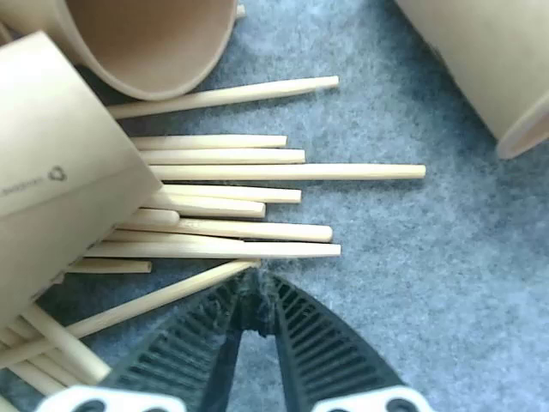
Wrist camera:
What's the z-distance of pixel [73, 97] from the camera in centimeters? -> 9.1
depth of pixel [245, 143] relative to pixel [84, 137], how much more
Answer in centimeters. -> 4.8
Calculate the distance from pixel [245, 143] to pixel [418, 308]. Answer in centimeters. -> 8.3
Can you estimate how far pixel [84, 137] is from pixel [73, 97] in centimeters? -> 0.9
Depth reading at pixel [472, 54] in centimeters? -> 10.4
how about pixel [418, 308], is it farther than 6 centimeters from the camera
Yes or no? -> Yes
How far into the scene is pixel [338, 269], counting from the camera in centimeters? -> 13.6
